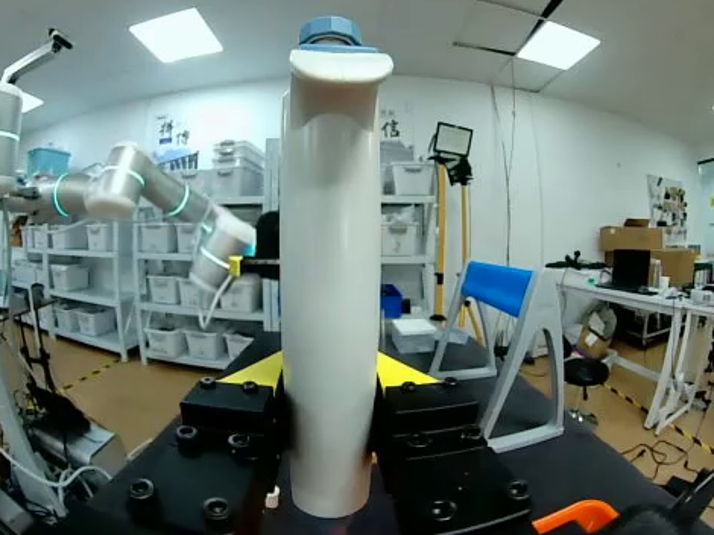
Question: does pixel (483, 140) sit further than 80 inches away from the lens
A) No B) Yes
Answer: B

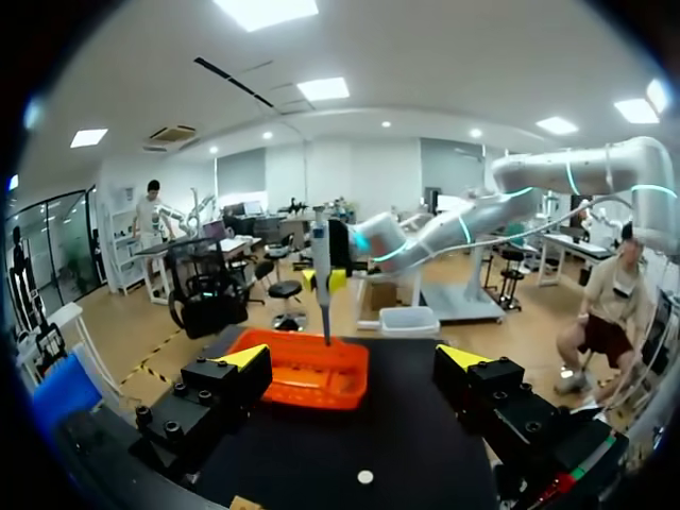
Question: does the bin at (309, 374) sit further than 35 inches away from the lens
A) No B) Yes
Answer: A

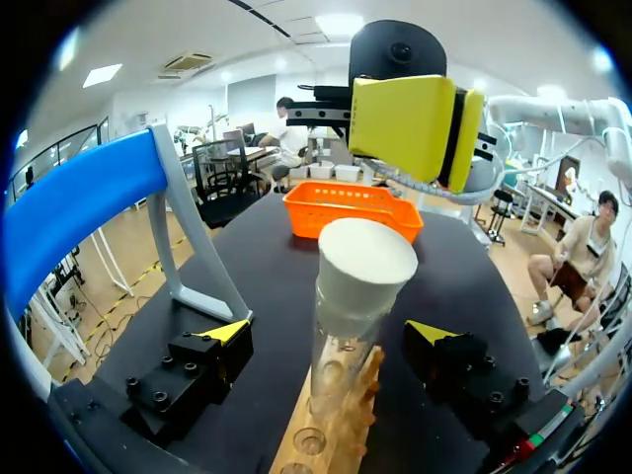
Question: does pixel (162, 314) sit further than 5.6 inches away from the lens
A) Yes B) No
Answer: A

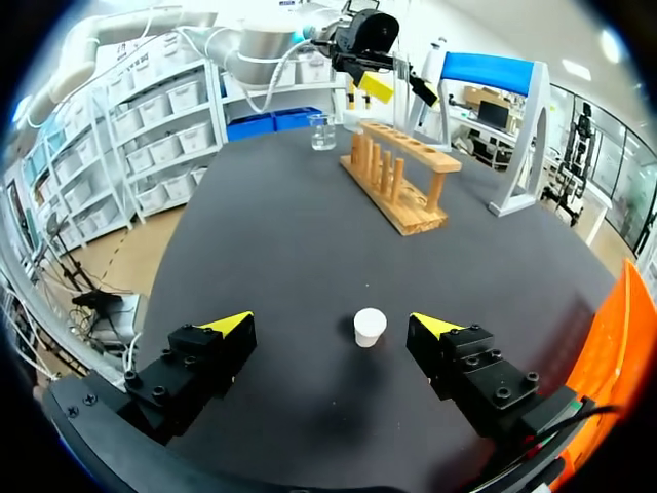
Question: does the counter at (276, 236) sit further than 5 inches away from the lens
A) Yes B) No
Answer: A

